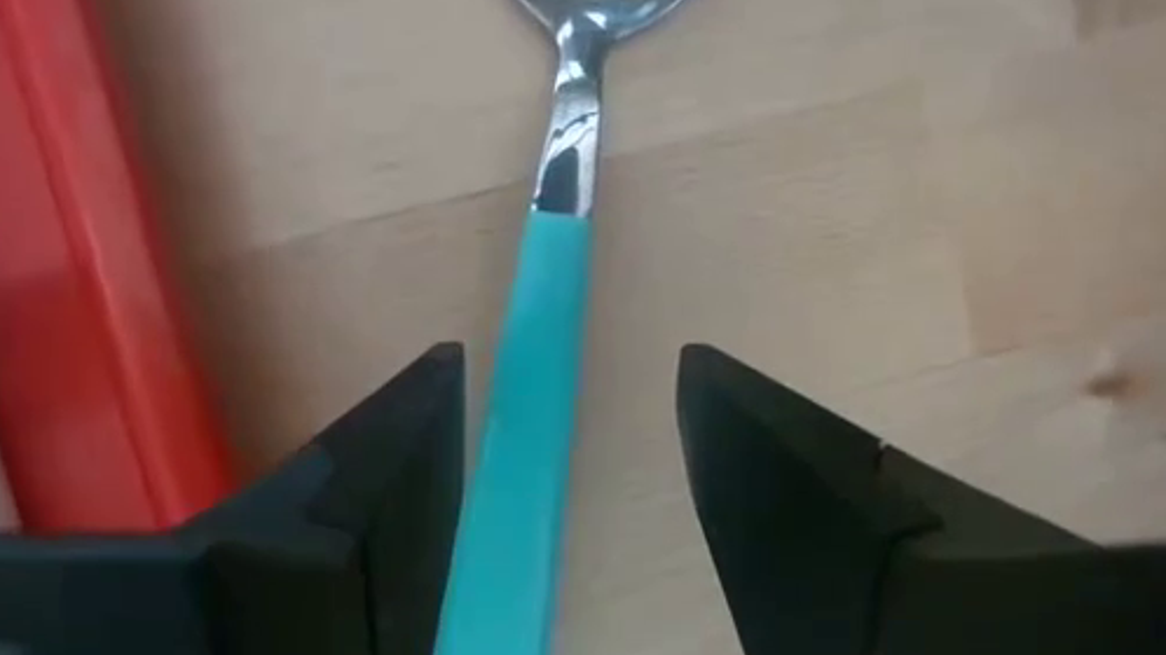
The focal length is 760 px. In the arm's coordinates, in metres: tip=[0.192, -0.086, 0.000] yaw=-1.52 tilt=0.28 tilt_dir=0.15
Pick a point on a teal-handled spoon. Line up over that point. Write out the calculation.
Teal-handled spoon: pixel (570, 139)
Going straight down, the gripper lands at: (579, 369)
Offset right in the picture ≈ -0.001 m
Offset up in the picture ≈ 0.036 m
Picture right, in the arm's axes = (cos(yaw), sin(yaw)) = (cos(-1.52), sin(-1.52)) = (0.051, -0.999)
Picture up, in the arm's axes = (-sin(yaw), cos(yaw)) = (0.999, 0.051)
Move = offset right × picture right + offset up × picture up = -0.001 × (0.051, -0.999) + 0.036 × (0.999, 0.051) = (0.036, 0.003) m
New position = tip + move = (0.192, -0.086) + (0.036, 0.003) = (0.228, -0.083) m
Distance to move = √(0.036² + 0.003²) = 0.036 m
Already lined up (within 0.02 m)? 0.036 ≥ 0.02, so no
